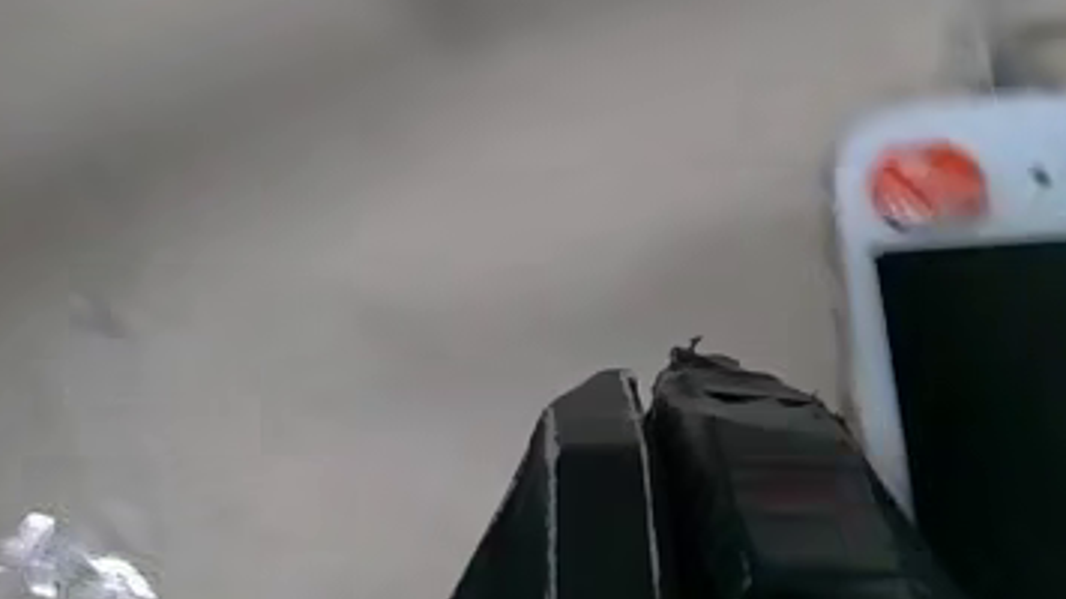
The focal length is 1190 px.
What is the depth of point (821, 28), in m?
0.143
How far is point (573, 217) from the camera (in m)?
0.137
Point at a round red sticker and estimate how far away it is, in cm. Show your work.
Position in the image: (923, 184)
Edges: (869, 191), (984, 176)
Size in pixels = sqrt((984 - 869)^2 + (191 - 176)^2) = 116 px
Physical size: about 1.2 cm
Depth = focal length * physical size / size in pixels = 1190 * 1.2 / 116 = 12.3 cm
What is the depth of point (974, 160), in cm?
12.0
